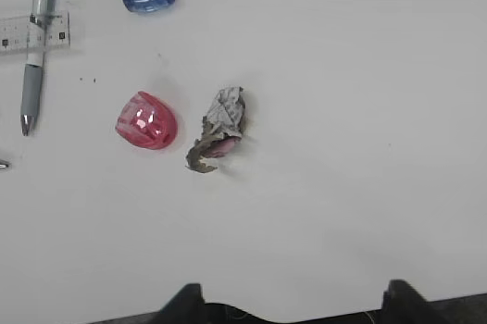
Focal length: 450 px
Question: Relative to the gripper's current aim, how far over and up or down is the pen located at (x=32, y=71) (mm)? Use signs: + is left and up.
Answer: [197, 16]

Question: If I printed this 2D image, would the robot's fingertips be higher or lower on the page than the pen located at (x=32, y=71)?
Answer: lower

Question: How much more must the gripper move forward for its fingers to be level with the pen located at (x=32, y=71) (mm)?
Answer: 274

